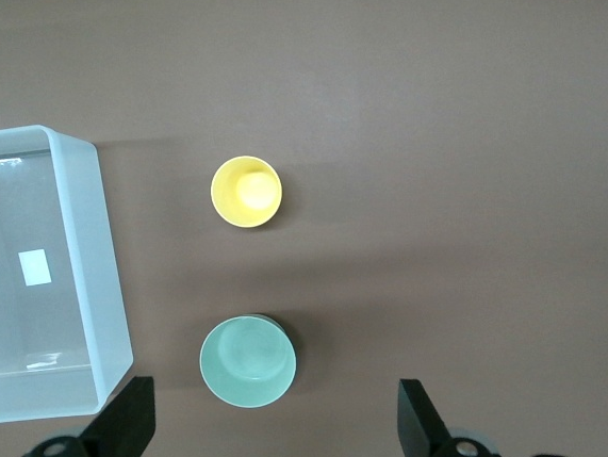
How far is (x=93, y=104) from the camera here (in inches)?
20.29

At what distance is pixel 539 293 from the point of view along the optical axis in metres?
0.531

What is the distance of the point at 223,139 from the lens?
0.518 m

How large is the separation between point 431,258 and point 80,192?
1.429 ft

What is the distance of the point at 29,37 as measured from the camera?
1.657 feet

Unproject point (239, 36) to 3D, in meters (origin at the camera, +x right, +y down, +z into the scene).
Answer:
(-0.078, -0.231, 0.496)

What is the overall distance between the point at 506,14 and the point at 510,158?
0.550 feet

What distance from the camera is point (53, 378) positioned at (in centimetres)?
53.7

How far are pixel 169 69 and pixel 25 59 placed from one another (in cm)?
18.2

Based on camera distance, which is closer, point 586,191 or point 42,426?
point 586,191

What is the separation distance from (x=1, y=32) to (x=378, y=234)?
53.1cm

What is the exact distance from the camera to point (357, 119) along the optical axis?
508 mm

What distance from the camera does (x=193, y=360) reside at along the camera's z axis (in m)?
0.564

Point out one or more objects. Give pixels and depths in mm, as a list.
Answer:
- bowl (248,362): 555 mm

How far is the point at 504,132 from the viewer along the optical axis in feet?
1.645

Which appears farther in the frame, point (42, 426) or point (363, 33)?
point (42, 426)

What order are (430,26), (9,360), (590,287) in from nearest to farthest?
(430,26)
(590,287)
(9,360)

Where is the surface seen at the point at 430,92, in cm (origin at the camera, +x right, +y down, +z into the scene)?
(15.3, -16.5, 49.7)
